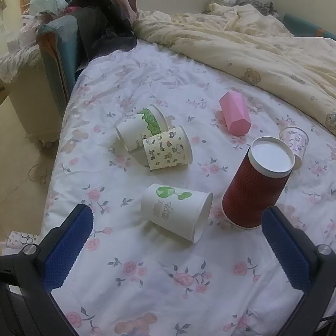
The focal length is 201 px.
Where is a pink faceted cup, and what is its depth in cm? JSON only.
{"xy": [235, 116], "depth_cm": 41.6}
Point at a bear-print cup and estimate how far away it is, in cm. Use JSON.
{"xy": [167, 148], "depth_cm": 31.8}
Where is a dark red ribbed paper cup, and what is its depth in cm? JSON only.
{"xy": [257, 185], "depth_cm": 22.4}
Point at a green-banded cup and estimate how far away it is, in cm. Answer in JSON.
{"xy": [139, 129], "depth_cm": 34.9}
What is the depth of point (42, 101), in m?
0.708
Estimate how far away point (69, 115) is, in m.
0.445
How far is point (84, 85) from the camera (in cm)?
50.6
